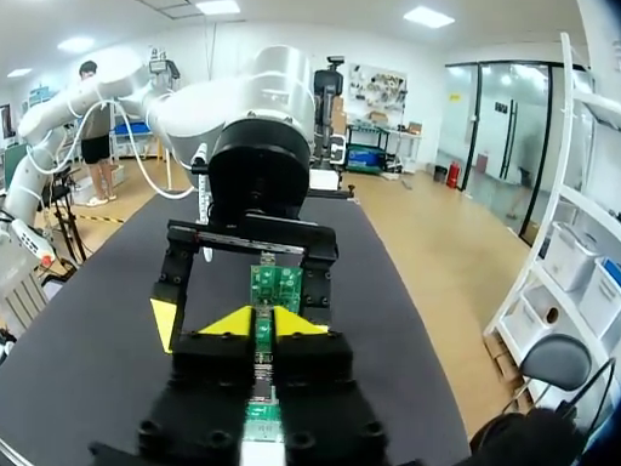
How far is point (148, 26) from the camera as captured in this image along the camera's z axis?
101.57 inches

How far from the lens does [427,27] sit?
2.893 m

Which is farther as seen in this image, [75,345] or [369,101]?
[369,101]

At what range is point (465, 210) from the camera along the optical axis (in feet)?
10.088

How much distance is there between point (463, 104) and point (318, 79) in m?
3.150

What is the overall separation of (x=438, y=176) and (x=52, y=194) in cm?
515.9

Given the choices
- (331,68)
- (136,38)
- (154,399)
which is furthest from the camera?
(136,38)

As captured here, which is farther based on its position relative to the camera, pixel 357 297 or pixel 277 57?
pixel 357 297

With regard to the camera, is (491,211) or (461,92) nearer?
(491,211)

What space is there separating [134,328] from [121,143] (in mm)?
4776

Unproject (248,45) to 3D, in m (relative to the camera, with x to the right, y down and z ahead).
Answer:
(-0.893, -2.994, 3.199)

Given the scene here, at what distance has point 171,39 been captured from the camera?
2.912m

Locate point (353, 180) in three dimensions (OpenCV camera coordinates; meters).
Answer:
(0.625, -0.743, 3.578)

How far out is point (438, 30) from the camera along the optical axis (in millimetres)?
2916

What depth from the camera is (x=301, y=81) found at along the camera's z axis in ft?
0.845

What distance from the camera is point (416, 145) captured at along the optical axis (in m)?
4.253

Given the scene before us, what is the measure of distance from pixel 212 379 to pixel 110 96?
69.9 cm

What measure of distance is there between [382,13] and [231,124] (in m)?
4.424

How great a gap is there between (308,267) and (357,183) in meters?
3.407

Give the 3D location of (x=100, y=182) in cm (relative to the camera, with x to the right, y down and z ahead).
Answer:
(-236.6, -54.7, 214.3)

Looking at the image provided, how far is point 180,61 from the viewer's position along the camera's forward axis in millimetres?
3136

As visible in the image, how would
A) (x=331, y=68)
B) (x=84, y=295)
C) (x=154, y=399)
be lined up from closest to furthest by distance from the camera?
(x=154, y=399) < (x=84, y=295) < (x=331, y=68)

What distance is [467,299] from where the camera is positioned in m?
1.556
